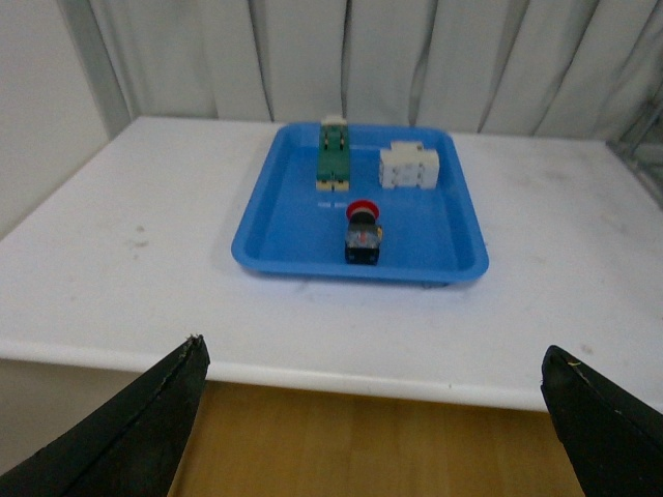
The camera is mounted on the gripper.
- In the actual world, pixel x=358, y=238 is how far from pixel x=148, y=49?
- Close to 47 cm.
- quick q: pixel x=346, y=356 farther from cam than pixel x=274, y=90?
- No
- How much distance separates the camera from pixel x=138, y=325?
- Approximately 40 cm.
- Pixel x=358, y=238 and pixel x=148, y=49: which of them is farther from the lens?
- That would be pixel x=148, y=49.
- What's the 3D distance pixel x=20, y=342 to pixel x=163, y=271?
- About 14 cm, straight-line.
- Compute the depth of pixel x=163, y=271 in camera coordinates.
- I'd say 45 cm.
